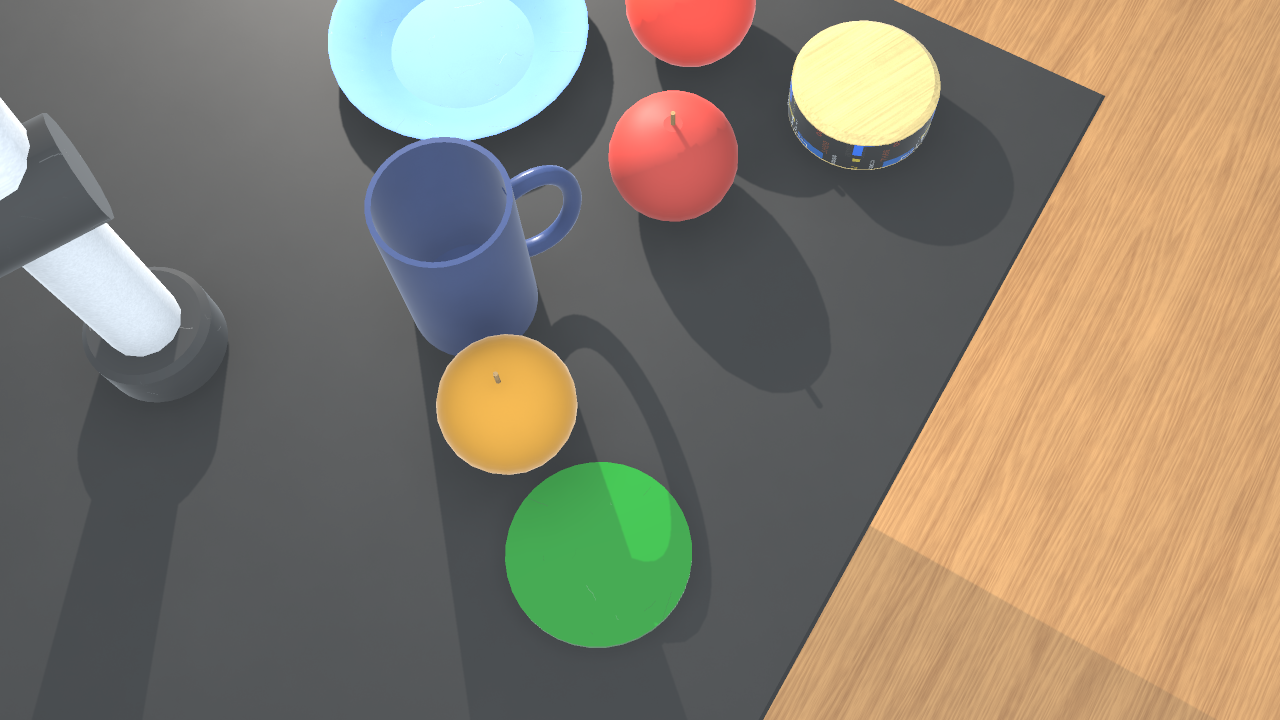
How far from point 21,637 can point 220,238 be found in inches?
9.46

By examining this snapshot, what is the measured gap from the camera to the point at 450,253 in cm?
69.7

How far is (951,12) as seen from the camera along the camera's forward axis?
1.537 meters

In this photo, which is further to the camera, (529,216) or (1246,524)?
(1246,524)

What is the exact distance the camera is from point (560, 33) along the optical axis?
741mm

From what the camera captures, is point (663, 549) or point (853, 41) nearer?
point (663, 549)

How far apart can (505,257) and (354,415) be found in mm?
138

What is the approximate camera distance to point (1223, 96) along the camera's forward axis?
1.479m

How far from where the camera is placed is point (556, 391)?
60.8cm

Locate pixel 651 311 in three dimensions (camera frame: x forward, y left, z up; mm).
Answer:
(684, -6, 27)

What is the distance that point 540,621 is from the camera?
0.618 m

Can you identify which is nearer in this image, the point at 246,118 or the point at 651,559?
the point at 651,559

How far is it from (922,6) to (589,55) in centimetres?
91.9

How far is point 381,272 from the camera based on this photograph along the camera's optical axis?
69.8 centimetres

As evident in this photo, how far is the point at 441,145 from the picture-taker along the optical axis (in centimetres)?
60.1

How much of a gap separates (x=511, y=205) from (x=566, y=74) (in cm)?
16.7

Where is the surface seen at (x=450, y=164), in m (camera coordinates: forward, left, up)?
(0.618, 0.096, 0.099)
